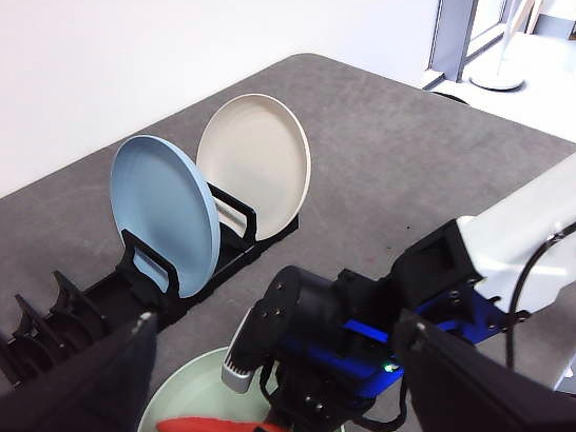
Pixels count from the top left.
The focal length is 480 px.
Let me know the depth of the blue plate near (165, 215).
61 cm from the camera.
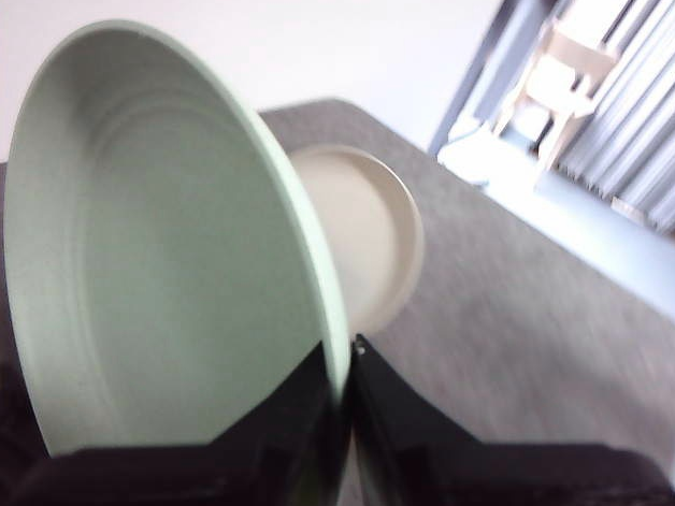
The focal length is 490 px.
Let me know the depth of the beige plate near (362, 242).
50 cm from the camera.
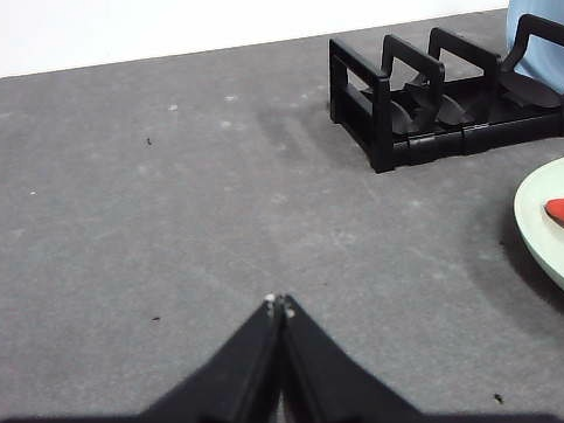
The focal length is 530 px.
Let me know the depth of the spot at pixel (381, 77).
39 cm from the camera.
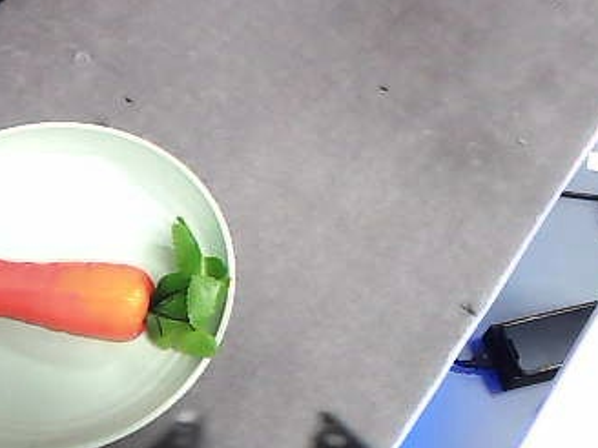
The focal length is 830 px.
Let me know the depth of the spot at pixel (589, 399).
44 cm from the camera.
